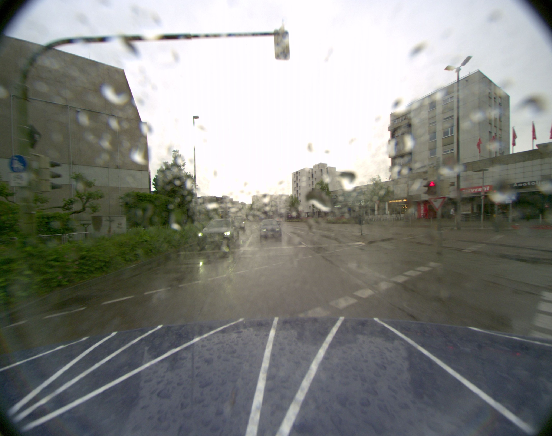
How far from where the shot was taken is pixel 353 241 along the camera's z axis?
12057 mm

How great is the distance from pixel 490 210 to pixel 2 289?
44828 millimetres

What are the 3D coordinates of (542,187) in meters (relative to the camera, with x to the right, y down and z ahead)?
(28.79, -3.59, 21.07)

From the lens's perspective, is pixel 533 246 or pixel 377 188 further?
pixel 377 188

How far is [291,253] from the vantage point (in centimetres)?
909

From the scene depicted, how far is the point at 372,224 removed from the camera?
90.1 ft

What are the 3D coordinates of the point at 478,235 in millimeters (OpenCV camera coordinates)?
(12933, 998, 12444)

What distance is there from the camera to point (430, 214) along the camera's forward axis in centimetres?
3151

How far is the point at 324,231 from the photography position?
18.9 metres

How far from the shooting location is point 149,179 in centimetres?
2199

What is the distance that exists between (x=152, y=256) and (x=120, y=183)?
46.5 ft

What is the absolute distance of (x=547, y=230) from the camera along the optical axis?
514 inches

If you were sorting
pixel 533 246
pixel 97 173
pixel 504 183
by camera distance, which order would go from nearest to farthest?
pixel 533 246
pixel 97 173
pixel 504 183

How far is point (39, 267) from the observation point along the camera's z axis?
4176 mm

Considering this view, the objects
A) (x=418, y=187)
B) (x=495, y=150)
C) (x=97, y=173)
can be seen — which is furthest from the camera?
(x=495, y=150)

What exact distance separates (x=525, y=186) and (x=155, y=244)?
36.6 metres

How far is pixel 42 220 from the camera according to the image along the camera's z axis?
8.72 meters

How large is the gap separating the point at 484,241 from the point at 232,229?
13840 millimetres

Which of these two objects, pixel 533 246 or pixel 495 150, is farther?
pixel 495 150

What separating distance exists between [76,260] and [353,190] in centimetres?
4906

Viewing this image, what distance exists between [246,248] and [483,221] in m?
27.7

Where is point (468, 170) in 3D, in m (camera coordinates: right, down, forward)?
(25.93, -6.77, 26.26)

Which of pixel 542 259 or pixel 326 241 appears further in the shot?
pixel 326 241
